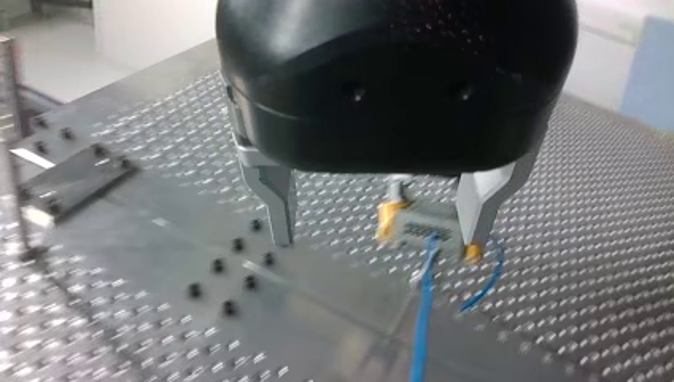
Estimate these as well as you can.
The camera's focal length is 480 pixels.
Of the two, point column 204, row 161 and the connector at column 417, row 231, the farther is point column 204, row 161.
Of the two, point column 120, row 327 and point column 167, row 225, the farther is point column 167, row 225.
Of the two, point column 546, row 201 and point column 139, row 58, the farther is point column 139, row 58.
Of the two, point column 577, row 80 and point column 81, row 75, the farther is point column 81, row 75.
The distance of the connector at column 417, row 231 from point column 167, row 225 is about 22.9 cm.
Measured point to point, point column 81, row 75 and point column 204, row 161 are 164.0 cm apart.
